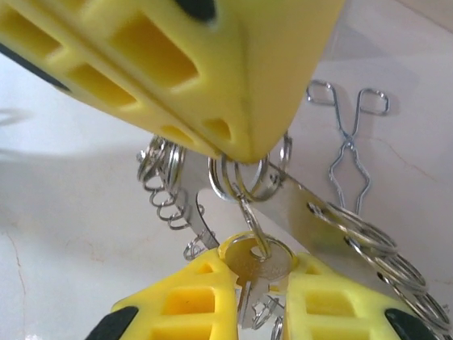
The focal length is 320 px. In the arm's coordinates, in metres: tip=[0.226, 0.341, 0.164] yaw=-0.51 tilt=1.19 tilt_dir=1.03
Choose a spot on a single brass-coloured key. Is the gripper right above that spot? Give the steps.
Single brass-coloured key: pixel (260, 261)
Where the gripper would land: (261, 273)
Offset right in the picture ~ 0.000 m
Offset up in the picture ~ 0.001 m
Picture right, in the arm's axes = (cos(yaw), sin(yaw)) = (cos(-0.51), sin(-0.51)) = (0.873, -0.488)
Picture up, in the arm's axes = (-sin(yaw), cos(yaw)) = (0.488, 0.873)
Move = offset right * picture right + offset up * picture up = 0.000 * (0.873, -0.488) + 0.001 * (0.488, 0.873) = (0.000, 0.001) m
Goal = tip + move = (0.226, 0.341) + (0.000, 0.001) = (0.226, 0.342) m
Distance to move = sqrt(0.000**2 + 0.001**2) = 0.001 m
Lined up (within 0.02 m)? 0.001 < 0.02, so yes
